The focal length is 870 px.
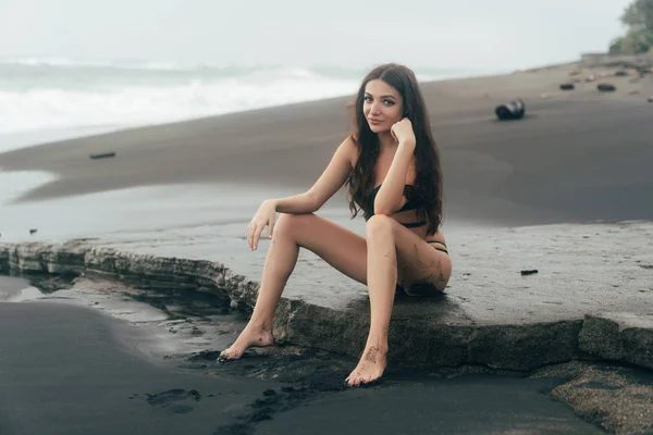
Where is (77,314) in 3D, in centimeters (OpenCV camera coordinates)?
(-129, 51, 455)

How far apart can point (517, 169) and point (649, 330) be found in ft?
18.8

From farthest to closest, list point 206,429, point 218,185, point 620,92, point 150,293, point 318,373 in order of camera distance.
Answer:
point 620,92, point 218,185, point 150,293, point 318,373, point 206,429

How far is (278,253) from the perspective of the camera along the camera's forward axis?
3.98 metres

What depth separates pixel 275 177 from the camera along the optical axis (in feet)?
31.6

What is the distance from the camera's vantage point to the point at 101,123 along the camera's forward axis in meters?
19.8

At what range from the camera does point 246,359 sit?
3.92m

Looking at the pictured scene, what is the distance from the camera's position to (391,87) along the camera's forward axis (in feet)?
13.3

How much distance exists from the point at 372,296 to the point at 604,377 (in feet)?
3.15

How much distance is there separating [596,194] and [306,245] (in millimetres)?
4516

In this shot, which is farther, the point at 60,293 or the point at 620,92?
the point at 620,92

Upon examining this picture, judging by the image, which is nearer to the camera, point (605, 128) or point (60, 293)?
point (60, 293)

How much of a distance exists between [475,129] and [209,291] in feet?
22.0

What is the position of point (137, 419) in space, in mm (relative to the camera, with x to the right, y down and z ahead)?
(-665, 711, 3080)

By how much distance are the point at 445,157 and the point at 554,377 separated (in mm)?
6471

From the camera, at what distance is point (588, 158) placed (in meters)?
9.09

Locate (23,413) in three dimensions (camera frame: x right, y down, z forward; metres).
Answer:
(-1.08, 0.70, 3.12)

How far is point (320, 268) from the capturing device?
5000 millimetres

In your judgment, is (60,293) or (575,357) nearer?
(575,357)

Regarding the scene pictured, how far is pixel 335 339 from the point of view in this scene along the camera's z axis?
396 centimetres

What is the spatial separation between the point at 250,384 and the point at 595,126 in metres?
8.22

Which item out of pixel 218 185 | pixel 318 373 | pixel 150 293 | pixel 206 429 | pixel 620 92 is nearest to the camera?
pixel 206 429

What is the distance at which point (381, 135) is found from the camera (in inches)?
166
